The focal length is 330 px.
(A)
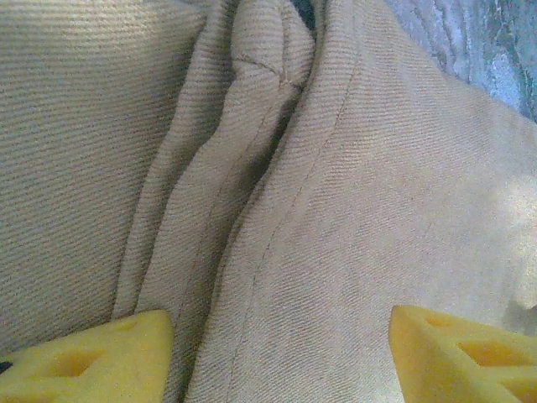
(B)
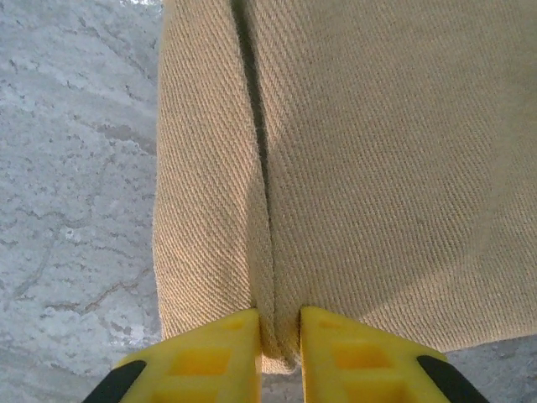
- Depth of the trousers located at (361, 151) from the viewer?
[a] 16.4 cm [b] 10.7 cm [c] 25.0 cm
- b
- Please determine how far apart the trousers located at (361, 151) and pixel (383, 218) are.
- 2.3 cm
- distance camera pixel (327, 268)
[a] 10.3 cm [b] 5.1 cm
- a
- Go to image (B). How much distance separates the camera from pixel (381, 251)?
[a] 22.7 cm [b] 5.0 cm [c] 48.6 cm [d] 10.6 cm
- d
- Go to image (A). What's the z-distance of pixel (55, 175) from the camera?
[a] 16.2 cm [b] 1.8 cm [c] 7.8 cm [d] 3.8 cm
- c
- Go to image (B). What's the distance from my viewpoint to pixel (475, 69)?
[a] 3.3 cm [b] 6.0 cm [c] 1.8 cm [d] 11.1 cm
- d
